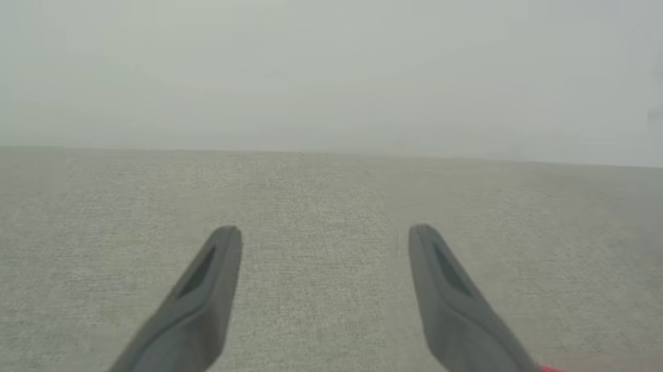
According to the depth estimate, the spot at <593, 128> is 29 inches from the camera.
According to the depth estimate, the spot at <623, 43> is 27 inches from the camera.
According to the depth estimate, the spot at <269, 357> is 8 inches from the camera.
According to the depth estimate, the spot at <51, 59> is 21 inches from the camera.
